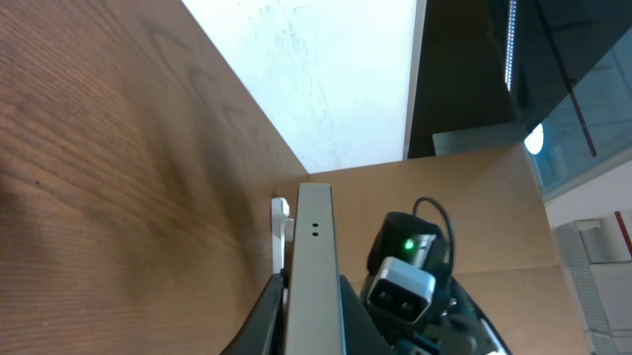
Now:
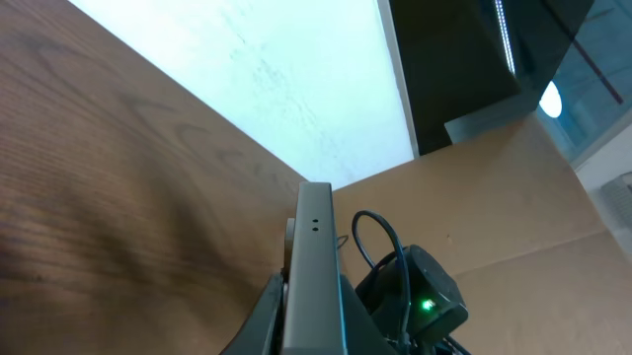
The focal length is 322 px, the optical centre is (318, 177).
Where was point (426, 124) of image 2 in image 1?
[423, 129]
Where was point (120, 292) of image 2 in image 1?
[111, 217]
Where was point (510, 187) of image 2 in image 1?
[484, 208]
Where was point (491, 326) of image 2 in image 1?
hidden
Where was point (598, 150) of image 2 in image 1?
[564, 193]
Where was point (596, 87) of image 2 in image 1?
[577, 135]
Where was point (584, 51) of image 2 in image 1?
[575, 99]
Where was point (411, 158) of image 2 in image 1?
[399, 158]
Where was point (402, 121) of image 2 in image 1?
[402, 121]
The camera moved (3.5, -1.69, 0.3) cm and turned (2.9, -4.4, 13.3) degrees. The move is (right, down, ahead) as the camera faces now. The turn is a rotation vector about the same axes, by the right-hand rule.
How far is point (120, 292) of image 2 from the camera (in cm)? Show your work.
In image 1: (111, 217)
Lens distortion: small
With the camera's turn undone = (111, 217) rotated by (-2.9, 4.4, -13.3) degrees = (158, 274)
Shift in x = 158 - 120 = 38 px
Pixels from centre = 158 - 318 = -160 px
Depth = (focal length * move right - pixels from centre * move ahead) / shift = (322 * 3.5 - (-160) * 0.3) / 38 = (1127 - (-48)) / 38 = 1175 / 38 = 30.9 cm
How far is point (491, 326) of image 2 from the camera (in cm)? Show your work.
In image 1: hidden, so can't triangulate
Estimated depth: about 86.3 cm
